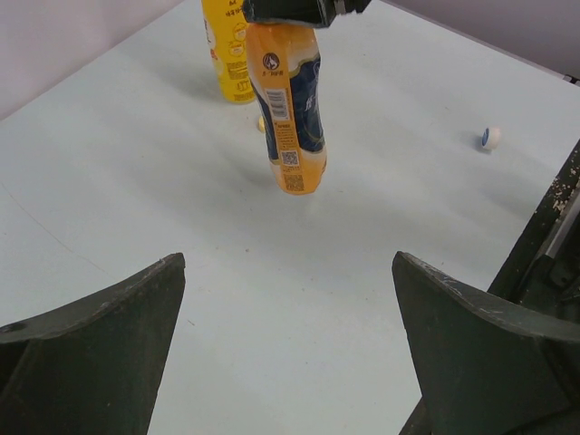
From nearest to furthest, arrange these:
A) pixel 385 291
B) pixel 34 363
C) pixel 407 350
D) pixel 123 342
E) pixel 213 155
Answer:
1. pixel 34 363
2. pixel 123 342
3. pixel 407 350
4. pixel 385 291
5. pixel 213 155

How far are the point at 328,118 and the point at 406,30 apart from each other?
0.803 ft

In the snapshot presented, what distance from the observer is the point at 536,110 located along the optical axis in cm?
51.8

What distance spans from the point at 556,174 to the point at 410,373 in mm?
336

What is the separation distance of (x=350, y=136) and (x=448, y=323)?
1.448 ft

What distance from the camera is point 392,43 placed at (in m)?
0.598

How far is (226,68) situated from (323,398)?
0.432 metres

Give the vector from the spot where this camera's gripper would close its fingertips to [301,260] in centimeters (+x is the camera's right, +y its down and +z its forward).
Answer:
(1.2, 3.1, 27.8)

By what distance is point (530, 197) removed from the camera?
1.490 ft

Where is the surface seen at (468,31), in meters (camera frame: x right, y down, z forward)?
(0.319, -0.345, 0.639)

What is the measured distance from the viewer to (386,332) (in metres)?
0.386

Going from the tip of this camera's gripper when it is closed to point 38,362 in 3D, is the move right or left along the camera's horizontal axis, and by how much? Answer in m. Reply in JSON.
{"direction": "left", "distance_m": 0.048}

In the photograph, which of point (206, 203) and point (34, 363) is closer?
point (34, 363)

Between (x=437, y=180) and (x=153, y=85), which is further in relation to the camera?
(x=153, y=85)

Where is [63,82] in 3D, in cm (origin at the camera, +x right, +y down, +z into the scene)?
(-38.3, -23.0, 58.5)

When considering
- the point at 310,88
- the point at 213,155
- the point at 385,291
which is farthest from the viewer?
the point at 213,155

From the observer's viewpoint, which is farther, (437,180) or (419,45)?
(419,45)

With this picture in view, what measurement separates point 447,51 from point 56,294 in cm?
67.3

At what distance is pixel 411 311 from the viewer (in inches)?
5.01

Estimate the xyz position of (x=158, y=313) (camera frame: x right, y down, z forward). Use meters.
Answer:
(-0.048, 0.033, 0.124)

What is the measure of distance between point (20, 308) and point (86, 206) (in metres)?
0.144

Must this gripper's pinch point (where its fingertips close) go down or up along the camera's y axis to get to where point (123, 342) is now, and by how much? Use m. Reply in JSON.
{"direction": "down", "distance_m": 0.017}

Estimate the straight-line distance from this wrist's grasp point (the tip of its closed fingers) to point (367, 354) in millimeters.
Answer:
272

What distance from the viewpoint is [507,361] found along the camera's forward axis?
6.9 centimetres

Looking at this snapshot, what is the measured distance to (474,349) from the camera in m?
0.082

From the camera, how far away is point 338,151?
0.498 m

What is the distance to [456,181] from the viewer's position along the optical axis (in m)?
0.468
